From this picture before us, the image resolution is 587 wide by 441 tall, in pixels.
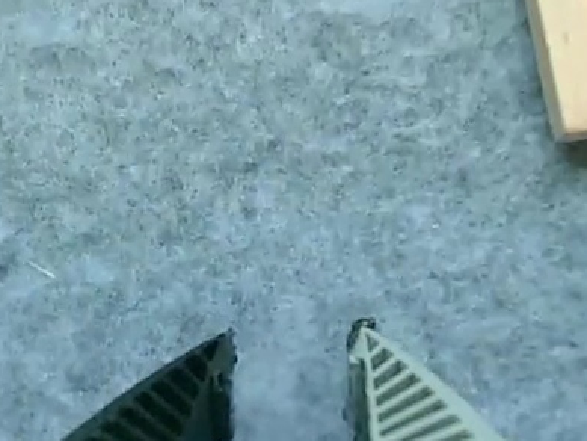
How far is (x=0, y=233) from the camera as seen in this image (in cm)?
14.6

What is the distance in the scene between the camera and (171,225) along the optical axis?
0.465 ft

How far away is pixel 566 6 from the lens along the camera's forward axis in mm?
124

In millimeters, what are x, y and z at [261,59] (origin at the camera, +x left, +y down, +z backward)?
(6, -32, -138)

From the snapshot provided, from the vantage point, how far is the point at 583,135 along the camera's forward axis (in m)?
0.126

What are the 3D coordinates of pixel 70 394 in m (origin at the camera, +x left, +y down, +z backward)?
(0.048, 0.037, -0.142)

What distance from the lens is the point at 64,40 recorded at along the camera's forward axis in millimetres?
143

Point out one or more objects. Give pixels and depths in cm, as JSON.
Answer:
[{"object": "grey felt-like table cover", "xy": [46, 118], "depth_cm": 14.6}]

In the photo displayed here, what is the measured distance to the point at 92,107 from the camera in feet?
0.474

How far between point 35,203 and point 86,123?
0.021m

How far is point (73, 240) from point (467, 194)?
0.082 metres

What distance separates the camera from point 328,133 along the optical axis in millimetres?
138

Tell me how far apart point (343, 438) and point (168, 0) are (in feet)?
0.314

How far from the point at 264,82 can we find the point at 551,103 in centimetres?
5.4

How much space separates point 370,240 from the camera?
0.449 ft
